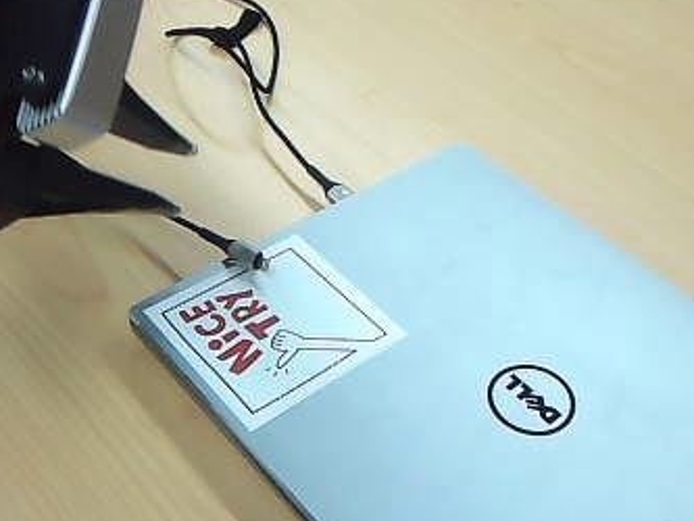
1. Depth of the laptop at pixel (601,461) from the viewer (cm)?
I'd estimate 40.5 centimeters.
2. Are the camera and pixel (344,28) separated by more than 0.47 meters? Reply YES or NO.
YES
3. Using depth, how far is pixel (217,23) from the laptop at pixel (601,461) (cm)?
44.3 centimeters
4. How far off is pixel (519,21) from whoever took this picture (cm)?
72.5 centimeters, roughly.
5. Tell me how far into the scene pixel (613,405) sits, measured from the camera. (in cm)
Somewhere near 42.7 centimeters.
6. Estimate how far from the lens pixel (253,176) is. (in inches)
Roughly 22.5 inches.
